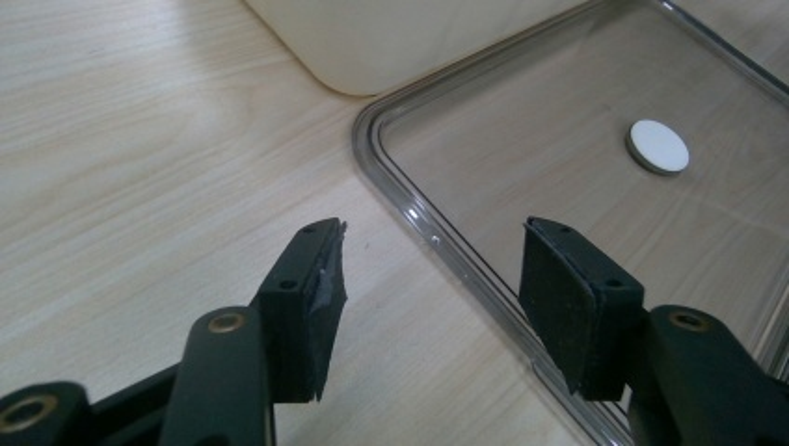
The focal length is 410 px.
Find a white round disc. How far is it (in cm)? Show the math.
Location: (659, 149)
Opposite edges: (634, 124), (680, 170)
Size in pixels = sqrt((680 - 634)^2 + (170 - 124)^2) = 65 px
Actual size: about 3.5 cm
Depth = focal length * actual size / size in pixels = 410 * 3.5 / 65 = 22.1 cm
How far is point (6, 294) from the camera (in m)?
0.126
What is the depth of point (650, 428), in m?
0.065
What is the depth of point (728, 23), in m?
0.332
